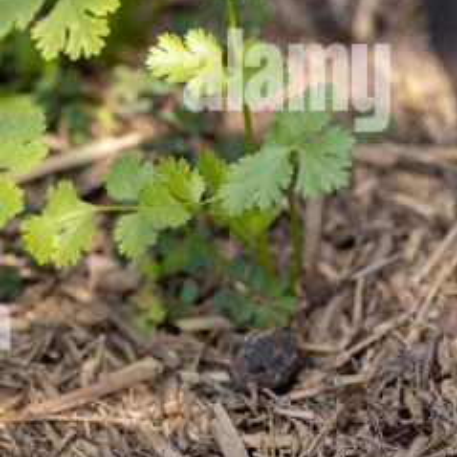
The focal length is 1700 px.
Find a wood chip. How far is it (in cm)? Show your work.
Location: (96, 389)
Edges: (18, 417), (161, 366)
Apparent size = √((161 − 18)² + (417 − 366)²) = 152 px
True size ≈ 4.2 cm
Depth = focal length × true size ÷ apparent size = 1700 × 4.2 ÷ 152 = 47.0 cm
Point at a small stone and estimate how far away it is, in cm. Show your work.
Location: (268, 360)
Edges: (234, 371), (303, 352)
Apparent size = √((303 − 234)² + (371 − 352)²) = 72 px
True size ≈ 1.9 cm
Depth = focal length × true size ÷ apparent size = 1700 × 1.9 ÷ 72 = 44.9 cm
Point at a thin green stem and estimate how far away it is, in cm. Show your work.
Location: (295, 236)
Edges: (293, 178), (295, 283)
Apparent size = √((295 − 293)² + (283 − 178)²) = 105 px
True size ≈ 2.9 cm
Depth = focal length × true size ÷ apparent size = 1700 × 2.9 ÷ 105 = 47.0 cm
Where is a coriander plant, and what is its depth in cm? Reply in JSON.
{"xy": [199, 60], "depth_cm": 42.8}
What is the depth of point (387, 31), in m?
0.588
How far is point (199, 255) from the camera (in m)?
0.489
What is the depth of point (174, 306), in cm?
48.6
